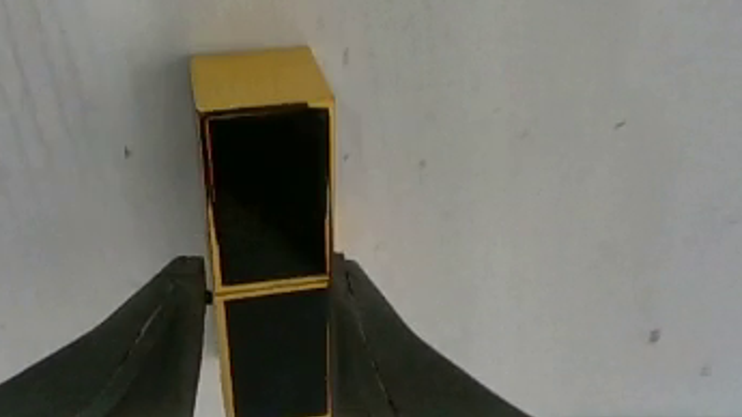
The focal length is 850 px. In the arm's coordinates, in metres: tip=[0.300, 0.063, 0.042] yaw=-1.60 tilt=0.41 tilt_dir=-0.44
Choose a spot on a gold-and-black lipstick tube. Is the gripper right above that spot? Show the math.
Gold-and-black lipstick tube: pixel (265, 183)
Spot straight below the gripper: (261, 261)
Offset right in the picture ≈ 0.001 m
Offset up in the picture ≈ 0.017 m
Picture right, in the arm's axes = (cos(yaw), sin(yaw)) = (cos(-1.60), sin(-1.60)) = (-0.029, -1.000)
Picture up, in the arm's axes = (-sin(yaw), cos(yaw)) = (1.000, -0.029)
Move = offset right × picture right + offset up × picture up = 0.001 × (-0.029, -1.000) + 0.017 × (1.000, -0.029) = (0.017, -0.001) m
Target = tip + move = (0.300, 0.063) + (0.017, -0.001) = (0.317, 0.062) m
Distance to move = √(0.017² + (-0.001)²) = 0.017 m
Lined up (within 0.02 m)? 0.017 < 0.02, so yes
